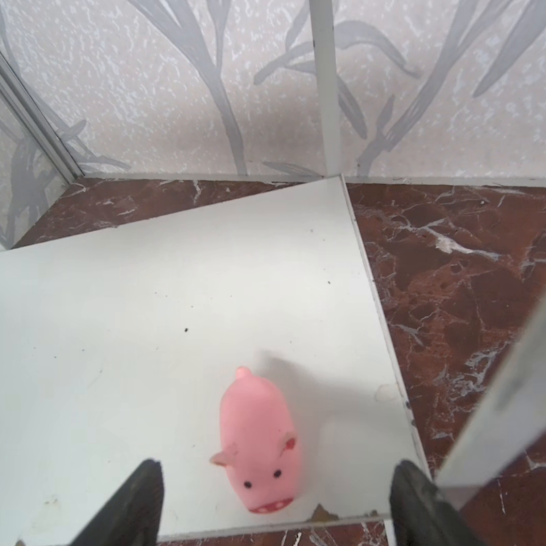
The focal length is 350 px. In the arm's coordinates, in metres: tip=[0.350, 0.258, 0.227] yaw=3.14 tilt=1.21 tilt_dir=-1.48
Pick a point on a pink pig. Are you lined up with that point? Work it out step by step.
Pink pig: at (259, 458)
Going straight down, the gripper lands at: (303, 516)
Error right in the picture ≈ -0.010 m
Error up in the picture ≈ 0.013 m
Picture right, in the arm's axes = (cos(yaw), sin(yaw)) = (cos(3.14), sin(3.14)) = (-1.000, 0.002)
Picture up, in the arm's axes = (-sin(yaw), cos(yaw)) = (-0.002, -1.000)
Move = error right × picture right + error up × picture up = -0.010 × (-1.000, 0.002) + 0.013 × (-0.002, -1.000) = (0.010, -0.013) m
Target = tip + move = (0.350, 0.258) + (0.010, -0.013) = (0.360, 0.245) m
Distance to move = √(0.010² + (-0.013)²) = 0.016 m
Lined up (within 0.02 m)? 0.016 < 0.02, so yes
